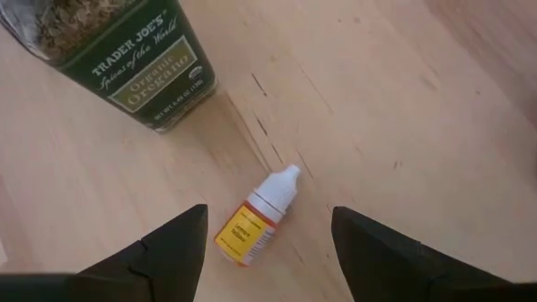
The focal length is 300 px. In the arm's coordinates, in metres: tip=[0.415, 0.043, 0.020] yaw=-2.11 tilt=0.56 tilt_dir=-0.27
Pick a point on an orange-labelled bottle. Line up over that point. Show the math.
Orange-labelled bottle: pixel (255, 223)
Spot straight below the gripper: (279, 215)
Offset right in the picture: about -0.009 m
Offset up in the picture: about -0.003 m
Picture right, in the arm's axes = (cos(yaw), sin(yaw)) = (cos(-2.11), sin(-2.11)) = (-0.513, -0.858)
Picture up, in the arm's axes = (-sin(yaw), cos(yaw)) = (0.858, -0.513)
Move = offset right * picture right + offset up * picture up = -0.009 * (-0.513, -0.858) + (-0.003) * (0.858, -0.513) = (0.002, 0.009) m
Target = tip + move = (0.415, 0.043) + (0.002, 0.009) = (0.417, 0.052) m
Length of the move = sqrt(0.002^2 + 0.009^2) = 0.009 m
Lined up already (within 0.02 m)? 0.009 < 0.02, so yes
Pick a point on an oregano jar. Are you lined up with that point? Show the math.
Oregano jar: pixel (115, 59)
Spot straight below the gripper: (279, 215)
Offset right in the picture: about -0.046 m
Offset up in the picture: about 0.047 m
Picture right, in the arm's axes = (cos(yaw), sin(yaw)) = (cos(-2.11), sin(-2.11)) = (-0.513, -0.858)
Picture up, in the arm's axes = (-sin(yaw), cos(yaw)) = (0.858, -0.513)
Move = offset right * picture right + offset up * picture up = -0.046 * (-0.513, -0.858) + 0.047 * (0.858, -0.513) = (0.064, 0.015) m
Target = tip + move = (0.415, 0.043) + (0.064, 0.015) = (0.479, 0.058) m
Length of the move = sqrt(0.064^2 + 0.015^2) = 0.066 m
Lined up (within 0.02 m)? 0.066 >= 0.02, so no
